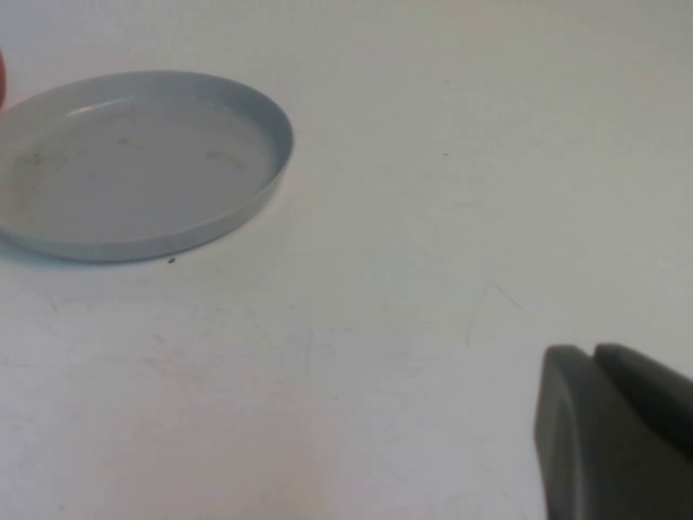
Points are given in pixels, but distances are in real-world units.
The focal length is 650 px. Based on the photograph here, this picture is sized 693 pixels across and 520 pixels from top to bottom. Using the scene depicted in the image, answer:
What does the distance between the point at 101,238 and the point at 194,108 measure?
146 millimetres

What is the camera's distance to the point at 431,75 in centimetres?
50.6

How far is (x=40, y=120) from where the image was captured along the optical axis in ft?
1.418

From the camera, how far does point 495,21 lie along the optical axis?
587mm

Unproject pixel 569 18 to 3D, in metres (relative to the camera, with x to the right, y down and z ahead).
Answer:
(0.209, -0.225, 0.594)

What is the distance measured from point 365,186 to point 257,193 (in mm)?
72

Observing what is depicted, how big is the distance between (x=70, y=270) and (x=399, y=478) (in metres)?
0.194

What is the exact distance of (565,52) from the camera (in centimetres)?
54.1

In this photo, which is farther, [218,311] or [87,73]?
[87,73]

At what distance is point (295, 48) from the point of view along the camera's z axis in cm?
53.7

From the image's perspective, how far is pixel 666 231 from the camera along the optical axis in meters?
0.365

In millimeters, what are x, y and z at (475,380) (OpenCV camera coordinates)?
(60, 49, 283)

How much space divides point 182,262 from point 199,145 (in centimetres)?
11.7

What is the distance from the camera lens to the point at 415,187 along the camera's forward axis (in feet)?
1.287

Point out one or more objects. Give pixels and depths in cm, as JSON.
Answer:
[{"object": "grey-blue plate", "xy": [129, 161], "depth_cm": 40.8}]

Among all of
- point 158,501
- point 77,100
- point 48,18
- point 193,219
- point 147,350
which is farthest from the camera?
point 48,18

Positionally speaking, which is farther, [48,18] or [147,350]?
[48,18]

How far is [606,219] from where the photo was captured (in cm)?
37.1
